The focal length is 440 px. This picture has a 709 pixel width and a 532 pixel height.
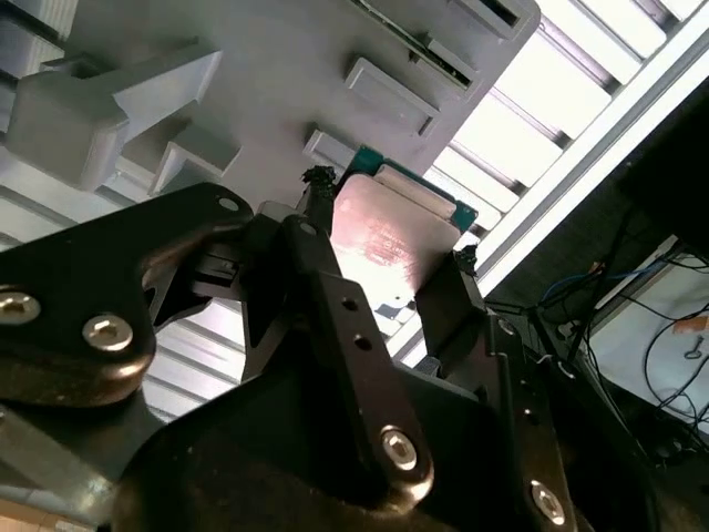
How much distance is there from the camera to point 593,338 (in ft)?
4.25

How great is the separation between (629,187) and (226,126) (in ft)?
4.00

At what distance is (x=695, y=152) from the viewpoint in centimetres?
104.6

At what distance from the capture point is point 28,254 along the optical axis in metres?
0.07

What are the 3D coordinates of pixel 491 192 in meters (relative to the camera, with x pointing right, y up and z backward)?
(0.095, 0.049, -0.301)

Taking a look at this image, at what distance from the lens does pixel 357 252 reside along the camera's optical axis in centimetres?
14.5

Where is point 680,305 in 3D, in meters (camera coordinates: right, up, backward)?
(0.922, -0.116, -1.221)

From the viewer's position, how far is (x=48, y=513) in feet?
2.51

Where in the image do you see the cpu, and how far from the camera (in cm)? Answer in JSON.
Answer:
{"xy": [387, 237], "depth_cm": 14.2}

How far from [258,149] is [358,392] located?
0.24 meters

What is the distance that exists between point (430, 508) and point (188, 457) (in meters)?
0.04

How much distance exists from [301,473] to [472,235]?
0.28m

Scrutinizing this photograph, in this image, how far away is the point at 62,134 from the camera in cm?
13.5

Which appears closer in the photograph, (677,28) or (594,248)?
(677,28)

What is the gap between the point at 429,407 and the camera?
8.2 cm

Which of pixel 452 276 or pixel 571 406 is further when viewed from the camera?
pixel 452 276

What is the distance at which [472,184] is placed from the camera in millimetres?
298

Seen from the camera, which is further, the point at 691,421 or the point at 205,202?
the point at 691,421
